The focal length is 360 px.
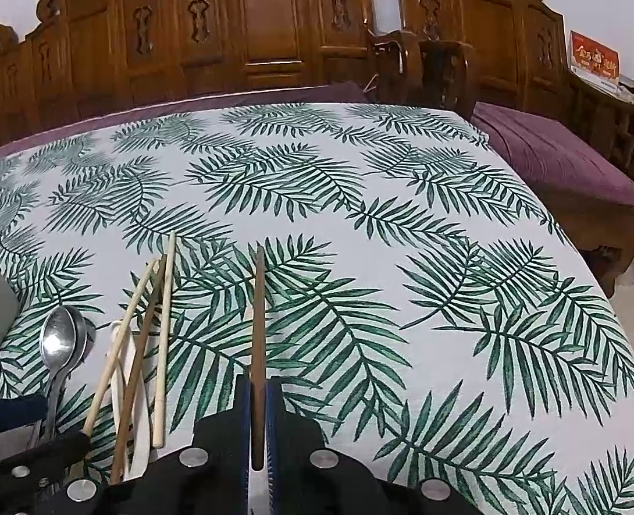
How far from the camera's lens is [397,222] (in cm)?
31.6

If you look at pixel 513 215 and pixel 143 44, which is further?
pixel 143 44

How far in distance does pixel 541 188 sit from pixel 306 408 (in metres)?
0.784

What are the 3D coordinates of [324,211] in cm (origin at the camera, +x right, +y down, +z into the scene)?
(0.7, -4.2, 32.7)

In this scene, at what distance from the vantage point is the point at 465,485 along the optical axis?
0.146m

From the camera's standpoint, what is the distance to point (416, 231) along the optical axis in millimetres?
308

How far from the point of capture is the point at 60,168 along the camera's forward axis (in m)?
0.463

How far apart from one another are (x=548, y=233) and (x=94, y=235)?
46.2 cm

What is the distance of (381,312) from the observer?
23.6 cm

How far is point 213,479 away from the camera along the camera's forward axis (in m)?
0.068

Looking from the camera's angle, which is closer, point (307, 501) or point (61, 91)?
point (307, 501)

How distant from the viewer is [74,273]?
0.264 metres

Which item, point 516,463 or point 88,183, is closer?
point 516,463

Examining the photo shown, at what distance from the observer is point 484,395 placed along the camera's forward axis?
0.186 meters

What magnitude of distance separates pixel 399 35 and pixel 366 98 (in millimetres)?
385

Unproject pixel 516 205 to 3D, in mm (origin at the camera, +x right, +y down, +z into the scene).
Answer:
(224, -63, 355)

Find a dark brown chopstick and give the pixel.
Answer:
[258, 315]

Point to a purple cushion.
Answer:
(562, 163)

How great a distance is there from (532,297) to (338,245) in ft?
0.542
